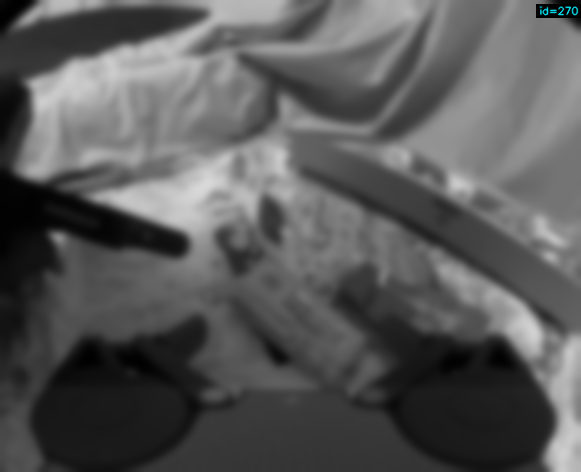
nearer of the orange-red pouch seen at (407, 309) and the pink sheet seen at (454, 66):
The orange-red pouch.
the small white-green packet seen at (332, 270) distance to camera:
0.239 meters.
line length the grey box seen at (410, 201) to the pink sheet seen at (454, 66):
0.425 meters.
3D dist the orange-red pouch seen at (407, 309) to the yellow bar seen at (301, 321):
0.085 meters.
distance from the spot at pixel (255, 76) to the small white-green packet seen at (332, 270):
0.365 meters.
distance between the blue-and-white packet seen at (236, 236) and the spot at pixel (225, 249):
0.015 meters.
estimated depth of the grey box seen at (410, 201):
0.203 meters.
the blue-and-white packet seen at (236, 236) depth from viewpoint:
0.224 meters.
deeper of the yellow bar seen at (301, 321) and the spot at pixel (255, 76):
The spot at pixel (255, 76).
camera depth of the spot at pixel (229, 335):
0.181 meters.
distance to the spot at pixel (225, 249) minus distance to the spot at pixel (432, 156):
-0.168 meters.
